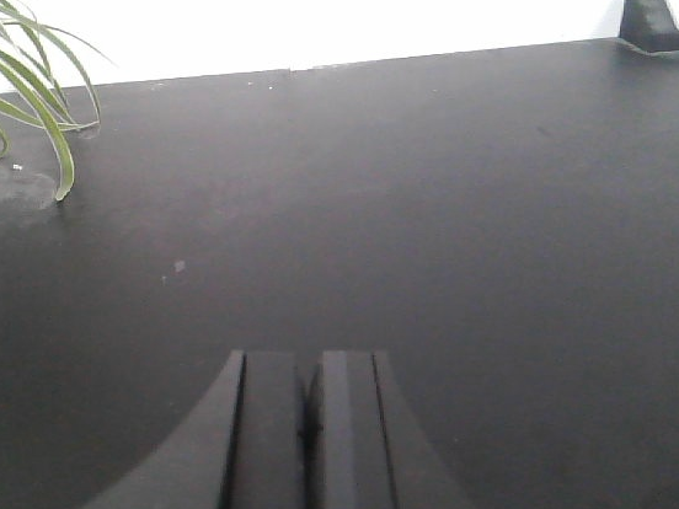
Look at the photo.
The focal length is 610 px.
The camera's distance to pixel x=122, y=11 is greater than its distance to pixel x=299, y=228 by 35.1cm.
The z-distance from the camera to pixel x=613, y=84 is 66.3cm.
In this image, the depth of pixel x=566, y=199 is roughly 45.7cm.
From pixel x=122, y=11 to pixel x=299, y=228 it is 53.5cm.
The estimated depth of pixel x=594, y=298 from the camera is 35.7cm.
